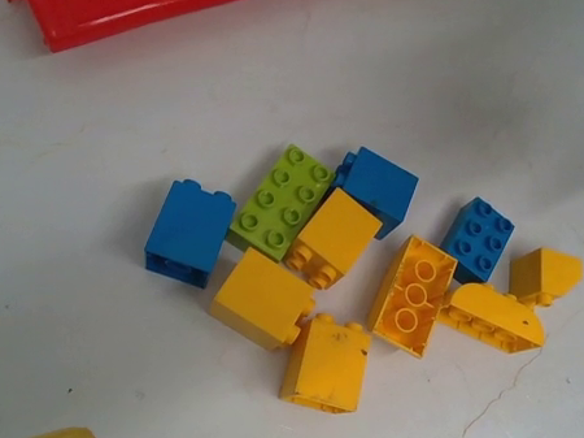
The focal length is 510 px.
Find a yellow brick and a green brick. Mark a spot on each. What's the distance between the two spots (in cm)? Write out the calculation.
Yellow brick: pixel (341, 228), depth ≈ 26.7 cm
Green brick: pixel (270, 221), depth ≈ 26.8 cm
Difference in the image plane ≈ 3.8 cm
Depth difference = 26.8 - 26.7 = 0.1 cm
Distance = √(difference in the image plane² + depth difference²) = √(3.8² + 0.1²) = 3.8 cm
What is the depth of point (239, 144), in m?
0.296
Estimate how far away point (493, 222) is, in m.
0.320
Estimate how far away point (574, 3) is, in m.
0.451
